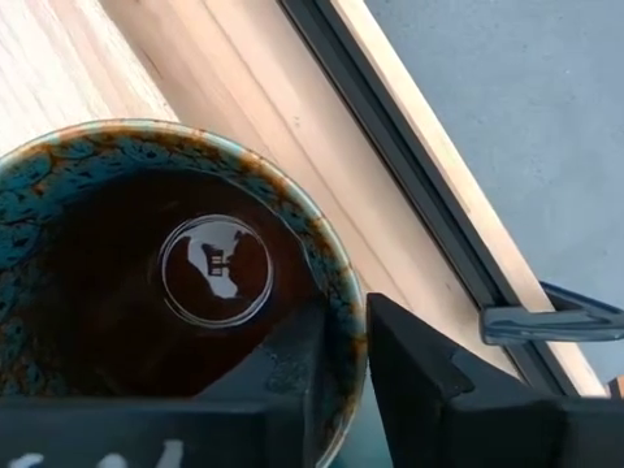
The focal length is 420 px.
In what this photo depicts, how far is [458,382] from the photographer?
2.45 inches

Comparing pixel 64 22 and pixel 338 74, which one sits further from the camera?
pixel 338 74

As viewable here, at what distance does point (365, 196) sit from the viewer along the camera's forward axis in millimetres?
253

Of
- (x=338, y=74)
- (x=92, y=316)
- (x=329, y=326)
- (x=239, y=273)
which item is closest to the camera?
(x=329, y=326)

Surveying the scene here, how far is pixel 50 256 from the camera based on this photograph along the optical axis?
12.0 cm

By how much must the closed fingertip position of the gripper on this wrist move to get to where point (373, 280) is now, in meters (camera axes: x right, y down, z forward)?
(0.028, 0.009, 0.147)

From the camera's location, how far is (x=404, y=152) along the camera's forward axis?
243mm

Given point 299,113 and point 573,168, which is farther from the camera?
point 573,168

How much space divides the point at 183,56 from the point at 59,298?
6.49 inches

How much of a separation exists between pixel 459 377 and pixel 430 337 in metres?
0.016

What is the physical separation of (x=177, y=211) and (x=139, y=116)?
67 millimetres

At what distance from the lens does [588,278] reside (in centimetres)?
111.9

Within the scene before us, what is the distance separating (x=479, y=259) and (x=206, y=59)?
19.6cm

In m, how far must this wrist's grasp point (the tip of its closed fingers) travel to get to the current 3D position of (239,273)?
0.084

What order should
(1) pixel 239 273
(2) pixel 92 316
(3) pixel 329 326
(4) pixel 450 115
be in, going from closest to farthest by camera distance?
(3) pixel 329 326 → (2) pixel 92 316 → (1) pixel 239 273 → (4) pixel 450 115

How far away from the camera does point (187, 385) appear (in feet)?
0.496

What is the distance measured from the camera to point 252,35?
0.241m

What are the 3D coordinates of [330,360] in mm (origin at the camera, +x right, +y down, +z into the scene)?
(4, 29, 97)

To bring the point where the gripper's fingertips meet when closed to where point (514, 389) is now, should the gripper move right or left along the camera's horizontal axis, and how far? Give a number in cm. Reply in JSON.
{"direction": "right", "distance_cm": 2.0}

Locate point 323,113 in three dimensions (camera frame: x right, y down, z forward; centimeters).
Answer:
(0.6, -7.0, 24.8)

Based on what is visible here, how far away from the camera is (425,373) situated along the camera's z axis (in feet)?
0.217

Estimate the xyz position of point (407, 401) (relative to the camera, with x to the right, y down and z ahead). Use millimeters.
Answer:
(17, 30, 75)

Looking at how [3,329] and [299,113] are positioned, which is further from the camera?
[299,113]

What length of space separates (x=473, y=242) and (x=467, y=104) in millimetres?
928

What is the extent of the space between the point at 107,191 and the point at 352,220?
0.510 ft

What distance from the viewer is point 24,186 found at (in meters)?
0.093

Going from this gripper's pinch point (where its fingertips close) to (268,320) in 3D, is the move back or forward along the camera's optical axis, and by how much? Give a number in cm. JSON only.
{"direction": "forward", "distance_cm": 7.1}
